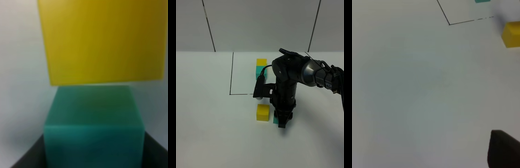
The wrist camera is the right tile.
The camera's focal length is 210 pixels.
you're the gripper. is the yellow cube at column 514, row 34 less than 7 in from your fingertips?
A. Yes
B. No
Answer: B
